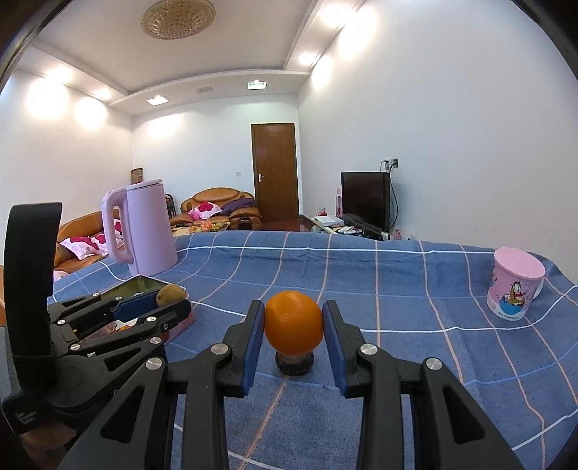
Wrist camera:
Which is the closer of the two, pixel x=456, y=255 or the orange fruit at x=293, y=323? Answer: The orange fruit at x=293, y=323.
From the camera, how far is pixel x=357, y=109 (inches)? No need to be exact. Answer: About 73 in.
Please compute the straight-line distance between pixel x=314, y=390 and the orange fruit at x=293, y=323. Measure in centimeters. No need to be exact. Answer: About 11 cm.
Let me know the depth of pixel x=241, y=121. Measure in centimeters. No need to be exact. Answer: About 381 cm.
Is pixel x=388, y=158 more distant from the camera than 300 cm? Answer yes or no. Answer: No.
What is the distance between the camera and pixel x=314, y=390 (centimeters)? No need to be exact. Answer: About 17 cm.
